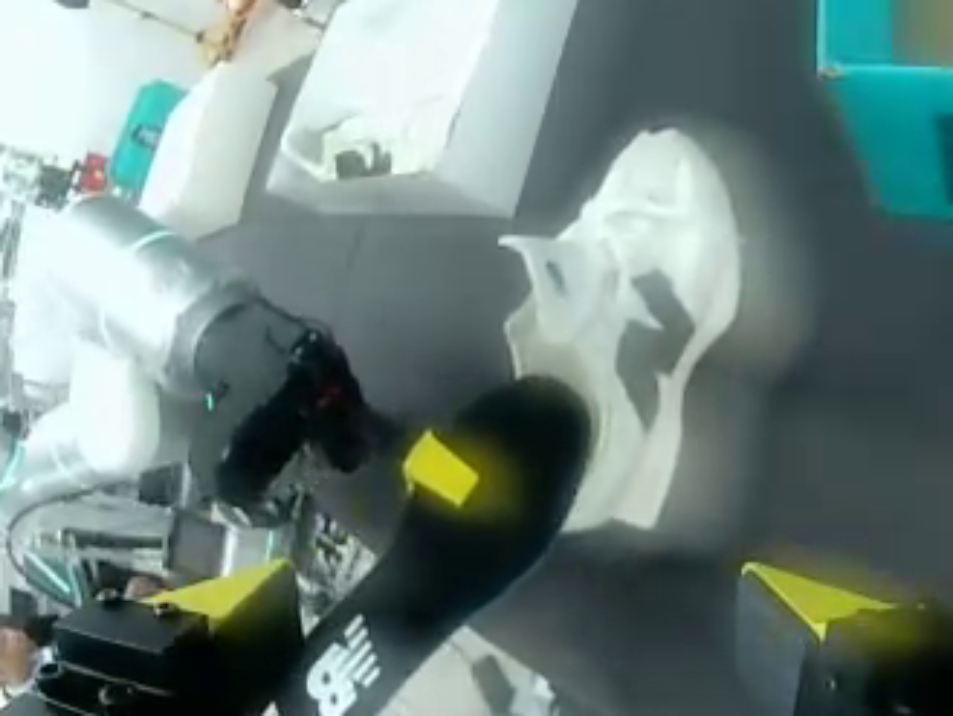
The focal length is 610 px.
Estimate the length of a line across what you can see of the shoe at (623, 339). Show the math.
Actual span ≈ 25.8 cm
Edge pixels: (618, 159), (630, 524)
Span in pixels = √((630 - 618)² + (524 - 159)²) = 365 px
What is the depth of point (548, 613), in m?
0.452
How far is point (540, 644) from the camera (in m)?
0.451
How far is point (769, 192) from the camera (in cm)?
39.9
